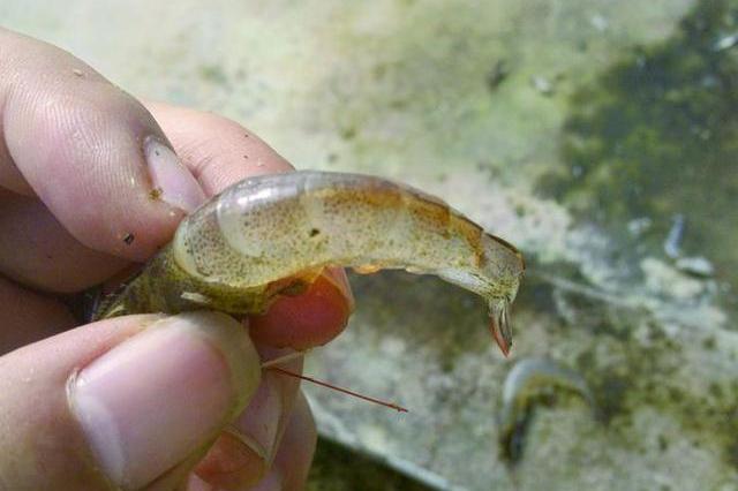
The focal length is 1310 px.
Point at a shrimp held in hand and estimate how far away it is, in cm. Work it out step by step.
Position in the image: (313, 240)
Endpoints: (105, 302), (513, 247)
Size in pixels = √((513 − 105)² + (302 − 247)²) = 412 px
Real size ≈ 4.9 cm
Depth = focal length × real size ÷ size in pixels = 1310 × 4.9 ÷ 412 = 15.6 cm
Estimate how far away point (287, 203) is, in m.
0.151
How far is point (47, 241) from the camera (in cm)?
19.6
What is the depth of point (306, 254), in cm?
15.5
